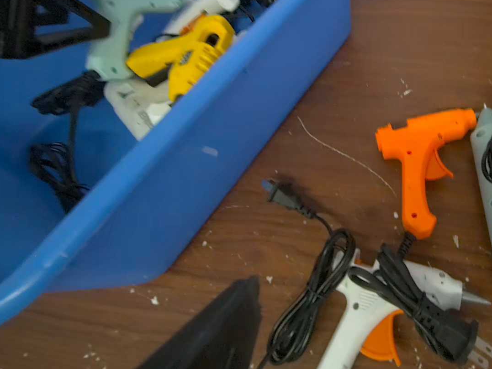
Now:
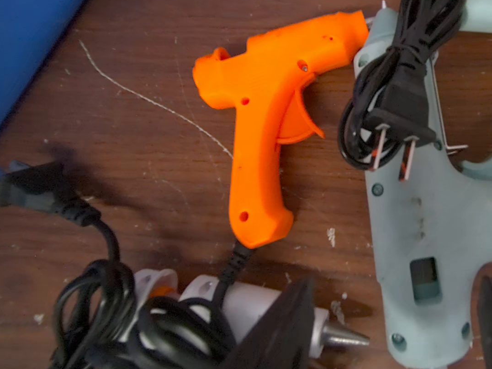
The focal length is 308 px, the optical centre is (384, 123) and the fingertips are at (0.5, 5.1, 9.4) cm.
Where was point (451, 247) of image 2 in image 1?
out of view
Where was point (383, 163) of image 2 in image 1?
out of view
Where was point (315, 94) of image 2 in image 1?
[441, 154]
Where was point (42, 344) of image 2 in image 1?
[270, 296]
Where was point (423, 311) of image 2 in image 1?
out of view
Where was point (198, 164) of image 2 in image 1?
[370, 191]
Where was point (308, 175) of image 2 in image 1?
[438, 202]
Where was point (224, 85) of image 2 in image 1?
[396, 143]
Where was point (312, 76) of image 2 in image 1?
[443, 142]
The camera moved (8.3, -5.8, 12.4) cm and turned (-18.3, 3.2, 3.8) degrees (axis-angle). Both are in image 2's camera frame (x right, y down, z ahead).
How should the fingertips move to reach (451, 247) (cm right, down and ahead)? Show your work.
Same point in image 1: out of view, so can't triangulate
Depth by eye ≈ 13.8 cm
Right of the camera ≈ 3.0 cm
Down from the camera ≈ 5.2 cm
From the fingertips = (right, down, depth) − fingertips = (3.0, 5.2, 13.8) − (0.5, 5.1, 9.4) = (2.5, 0.1, 4.4) cm
Between the fingers? no
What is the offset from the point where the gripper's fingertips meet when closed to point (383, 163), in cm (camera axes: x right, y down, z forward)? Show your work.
Same point in image 1: out of view, so can't triangulate
Depth by eye ≈ 13.0 cm
Right of the camera = (x − centre x) × depth / focal length = (383 − 384) × 13.0 / 308 = 0.0 cm
Down from the camera = (y − centre y) × depth / focal length = (163 − 123) × 13.0 / 308 = 1.7 cm
From the fingertips = (right, down, depth) − fingertips = (0.0, 1.7, 13.0) − (0.5, 5.1, 9.4) = (-0.5, -3.4, 3.6) cm
Between the fingers? no
